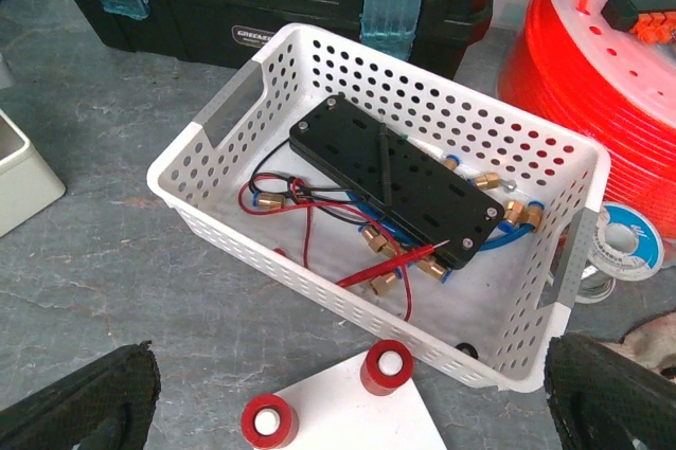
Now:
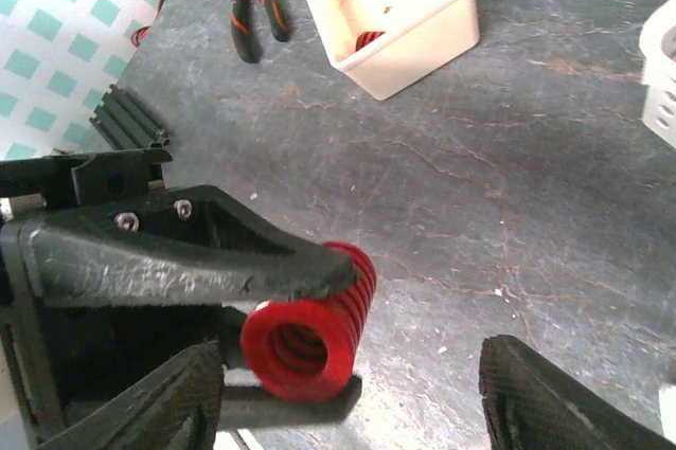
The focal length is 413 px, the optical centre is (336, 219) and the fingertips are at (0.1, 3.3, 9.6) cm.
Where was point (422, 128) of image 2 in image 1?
[21, 273]
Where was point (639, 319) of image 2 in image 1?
[223, 369]
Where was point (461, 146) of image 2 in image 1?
[63, 280]
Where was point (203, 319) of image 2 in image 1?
out of view
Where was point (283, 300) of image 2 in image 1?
out of view
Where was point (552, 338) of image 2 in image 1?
[168, 414]
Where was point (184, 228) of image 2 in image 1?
out of view
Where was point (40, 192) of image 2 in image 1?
out of view
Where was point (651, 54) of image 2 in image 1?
[154, 188]
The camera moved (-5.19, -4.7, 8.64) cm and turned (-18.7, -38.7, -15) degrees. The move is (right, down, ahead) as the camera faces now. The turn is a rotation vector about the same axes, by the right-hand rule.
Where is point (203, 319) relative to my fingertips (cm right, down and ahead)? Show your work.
In image 1: out of view, so can't triangulate
Depth by eye ≈ 15.5 cm
Right of the camera = (x - centre x) · depth / focal length = (203 - 336) · 15.5 / 413 = -5.0 cm
Down from the camera = (y - centre y) · depth / focal length = (319 - 219) · 15.5 / 413 = 3.8 cm
Offset = (right, down, depth) - fingertips = (-5.0, 3.8, 15.5) - (0.1, 3.3, 9.6) = (-5.1, 0.5, 5.9) cm
Is that point where the fingertips would close? no
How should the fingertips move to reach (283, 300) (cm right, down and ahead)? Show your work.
In image 1: out of view, so can't triangulate
Depth by eye ≈ 9.6 cm
Right of the camera = (x - centre x) · depth / focal length = (283 - 336) · 9.6 / 413 = -1.2 cm
Down from the camera = (y - centre y) · depth / focal length = (300 - 219) · 9.6 / 413 = 1.9 cm
Offset = (right, down, depth) - fingertips = (-1.2, 1.9, 9.6) - (0.1, 3.3, 9.6) = (-1.3, -1.4, 0.0) cm
Is that point where the fingertips would close? maybe
